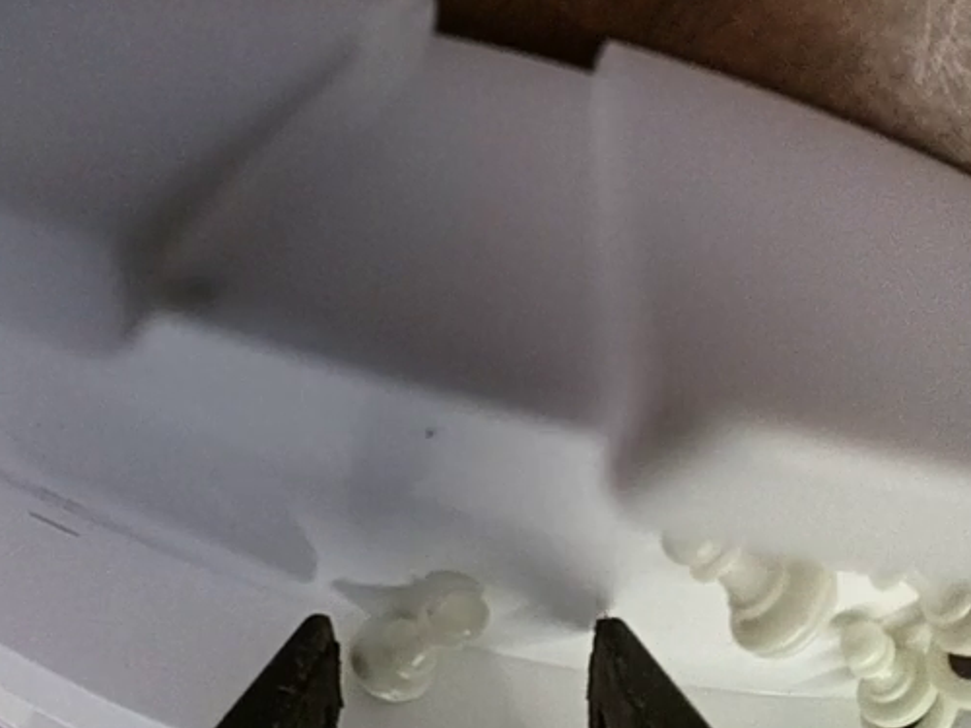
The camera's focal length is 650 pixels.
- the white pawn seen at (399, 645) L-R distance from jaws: Left by 1.0 cm
